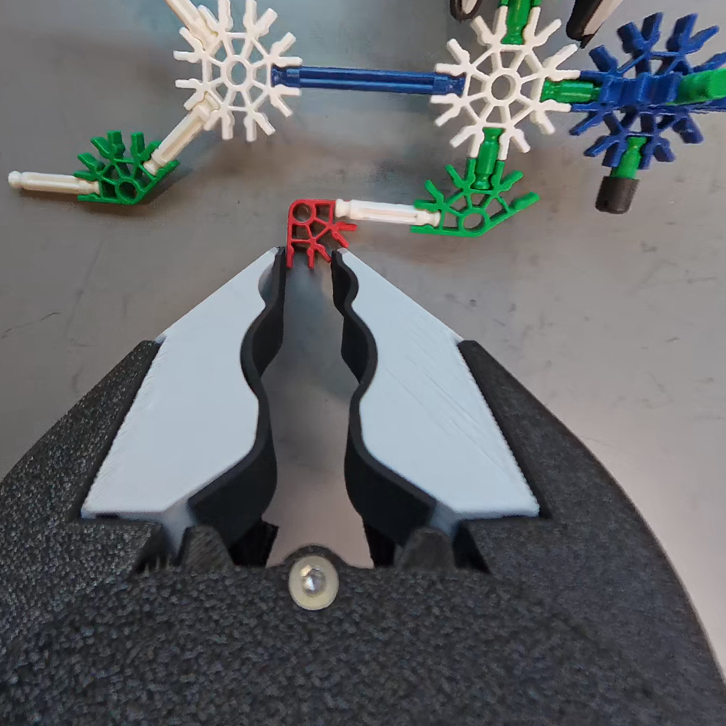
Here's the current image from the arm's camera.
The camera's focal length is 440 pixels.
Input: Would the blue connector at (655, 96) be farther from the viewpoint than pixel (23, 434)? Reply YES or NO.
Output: NO
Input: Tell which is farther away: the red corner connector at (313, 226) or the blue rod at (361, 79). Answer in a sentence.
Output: I'd go with the red corner connector.
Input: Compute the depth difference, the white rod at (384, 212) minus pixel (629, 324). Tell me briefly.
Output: Looks like -2.8 centimetres.
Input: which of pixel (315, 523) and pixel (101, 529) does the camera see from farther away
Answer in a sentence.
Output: That would be pixel (315, 523).
